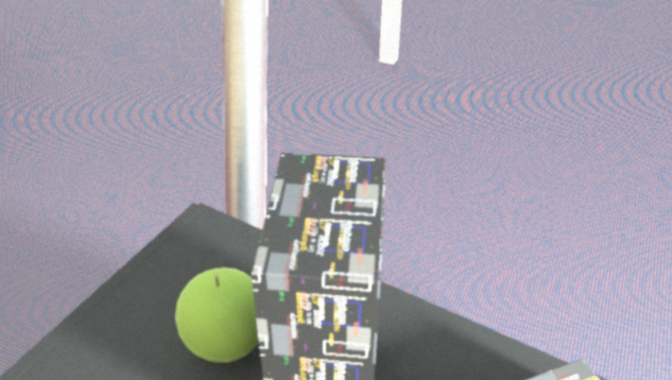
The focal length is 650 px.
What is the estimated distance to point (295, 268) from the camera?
323 mm

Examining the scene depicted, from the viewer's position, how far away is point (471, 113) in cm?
246.8

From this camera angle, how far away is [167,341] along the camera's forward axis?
49.1 centimetres

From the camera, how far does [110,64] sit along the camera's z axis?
276.2 cm

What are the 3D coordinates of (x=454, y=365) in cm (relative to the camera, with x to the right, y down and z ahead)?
(8.5, 12.6, 47.9)

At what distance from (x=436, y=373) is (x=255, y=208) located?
289 millimetres

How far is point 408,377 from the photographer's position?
0.47 meters

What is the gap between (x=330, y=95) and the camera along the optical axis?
2.57 m

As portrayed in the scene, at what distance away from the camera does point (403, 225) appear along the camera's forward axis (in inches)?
79.03

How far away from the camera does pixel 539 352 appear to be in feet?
1.60

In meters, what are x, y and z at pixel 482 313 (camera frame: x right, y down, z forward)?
(0.383, 0.324, 1.756)

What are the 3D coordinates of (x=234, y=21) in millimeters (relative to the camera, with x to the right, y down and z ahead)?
(-96, -159, 606)

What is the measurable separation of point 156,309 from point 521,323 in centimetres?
139.2

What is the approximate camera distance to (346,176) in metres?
0.38

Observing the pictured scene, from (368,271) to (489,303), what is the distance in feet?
5.04

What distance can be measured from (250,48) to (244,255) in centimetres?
20.0

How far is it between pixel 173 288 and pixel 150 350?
61mm
